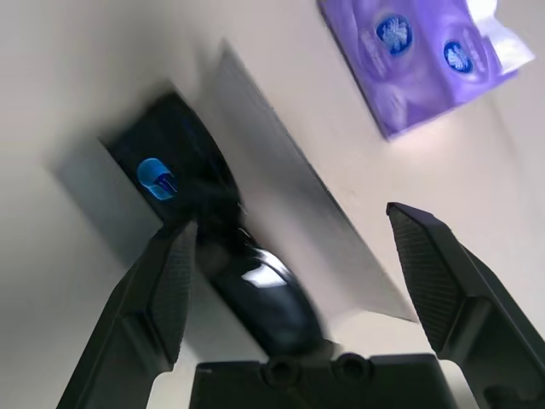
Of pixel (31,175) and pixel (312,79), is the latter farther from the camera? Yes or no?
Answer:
yes
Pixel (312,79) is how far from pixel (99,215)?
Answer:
about 0.162 m
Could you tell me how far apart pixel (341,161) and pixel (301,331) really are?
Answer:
about 0.118 m
